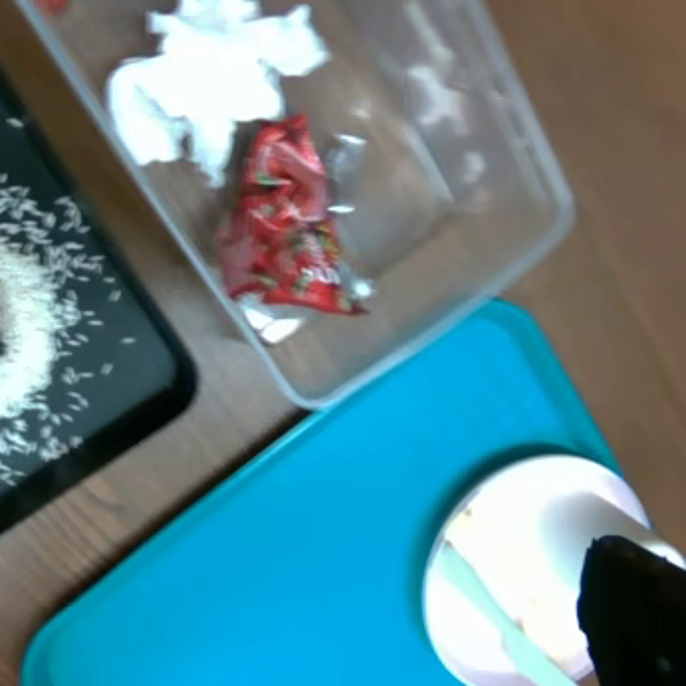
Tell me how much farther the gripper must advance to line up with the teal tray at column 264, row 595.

roughly 242 mm

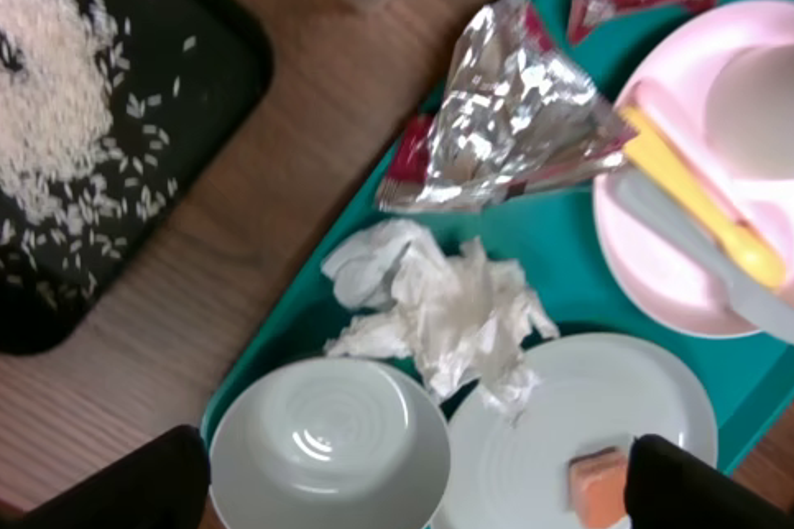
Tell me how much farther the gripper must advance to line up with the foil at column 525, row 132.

roughly 187 mm

